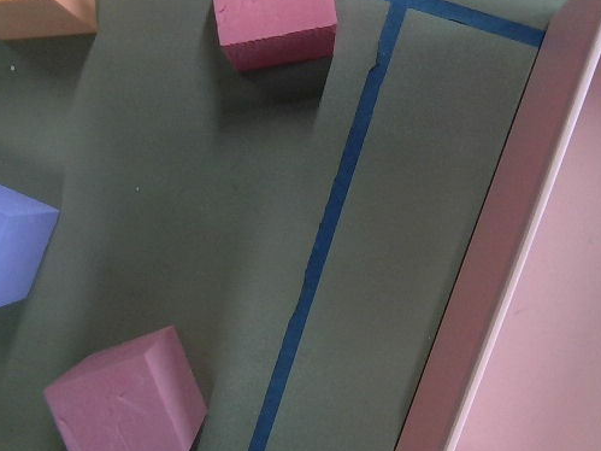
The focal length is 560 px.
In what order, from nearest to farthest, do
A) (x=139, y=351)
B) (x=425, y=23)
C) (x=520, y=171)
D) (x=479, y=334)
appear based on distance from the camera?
(x=479, y=334)
(x=520, y=171)
(x=139, y=351)
(x=425, y=23)

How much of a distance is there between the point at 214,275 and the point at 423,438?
151 mm

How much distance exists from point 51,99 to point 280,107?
0.140 metres

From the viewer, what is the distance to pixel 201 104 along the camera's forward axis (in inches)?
13.24

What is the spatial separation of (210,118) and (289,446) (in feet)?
0.682

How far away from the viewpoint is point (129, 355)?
298 millimetres

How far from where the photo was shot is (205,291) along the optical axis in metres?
0.342

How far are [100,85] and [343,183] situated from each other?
0.159 m

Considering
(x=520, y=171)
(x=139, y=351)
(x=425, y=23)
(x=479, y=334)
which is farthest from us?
(x=425, y=23)

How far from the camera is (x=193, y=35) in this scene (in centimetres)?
33.4

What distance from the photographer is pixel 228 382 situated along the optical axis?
34.5 cm

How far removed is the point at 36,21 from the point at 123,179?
98 millimetres

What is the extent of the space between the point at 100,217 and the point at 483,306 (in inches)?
8.97

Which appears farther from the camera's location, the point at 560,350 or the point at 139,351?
the point at 560,350

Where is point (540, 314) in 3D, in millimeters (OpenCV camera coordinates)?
(144, 53, 336)

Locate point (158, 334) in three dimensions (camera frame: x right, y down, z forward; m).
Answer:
(-0.084, 0.065, 0.330)

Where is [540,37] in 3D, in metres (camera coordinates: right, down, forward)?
(0.141, -0.110, 0.328)

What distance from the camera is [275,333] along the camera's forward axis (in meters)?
0.342

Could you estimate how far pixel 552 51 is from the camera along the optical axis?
295mm

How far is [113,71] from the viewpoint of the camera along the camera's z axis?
0.337 metres

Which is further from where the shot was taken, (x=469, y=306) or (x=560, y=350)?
(x=560, y=350)

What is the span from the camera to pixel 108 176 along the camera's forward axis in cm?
34.1
